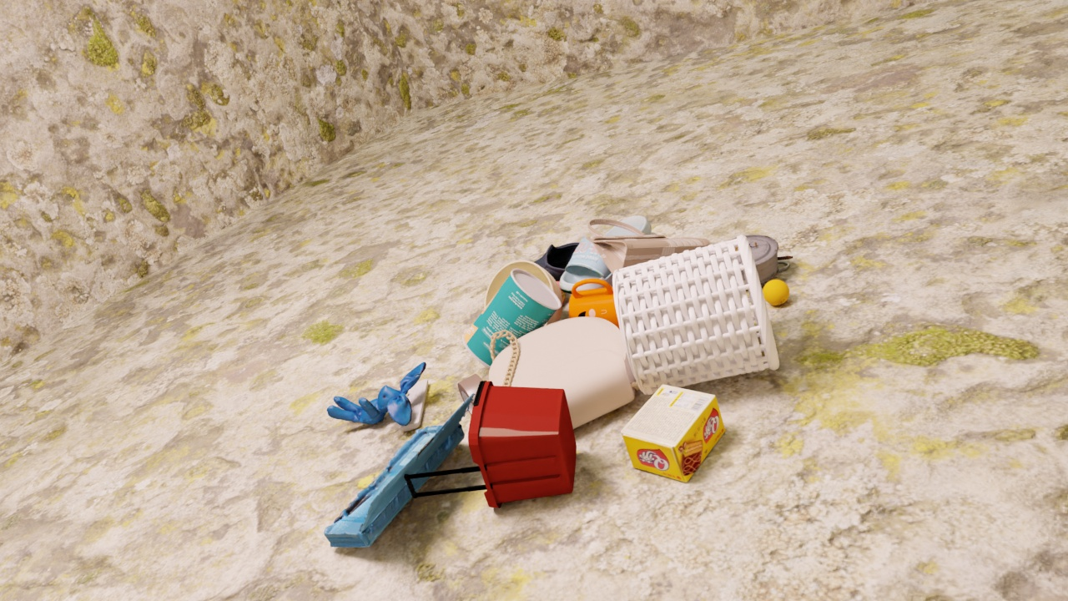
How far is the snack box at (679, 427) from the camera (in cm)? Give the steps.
Opposite edges: (701, 392), (644, 471)
Real size ≈ 12.3 cm
Size in the image = √((701 - 644)² + (471 - 392)²) = 97 px
Focal length ≈ 770 px
Depth = focal length · real size / size in the image = 770 · 12.3 / 97 = 97.6 cm
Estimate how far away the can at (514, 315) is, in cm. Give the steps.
Opposite edges: (538, 277), (485, 364)
Real size ≈ 16.9 cm
Size in the image = √((538 - 485)² + (364 - 277)²) = 102 px
Depth = focal length · real size / size in the image = 770 · 16.9 / 102 = 127.6 cm
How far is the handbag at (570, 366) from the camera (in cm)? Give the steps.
Opposite edges: (487, 376), (632, 376)
Real size ≈ 21.6 cm
Size in the image = 632 - 487 = 145 px
Depth = focal length · real size / size in the image = 770 · 21.6 / 145 = 114.7 cm
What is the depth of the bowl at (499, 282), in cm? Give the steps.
Opposite edges: (488, 286), (562, 305)
Real size ≈ 13.6 cm
Size in the image = √((562 - 488)² + (305 - 286)²) = 76 px
Depth = focal length · real size / size in the image = 770 · 13.6 / 76 = 137.8 cm
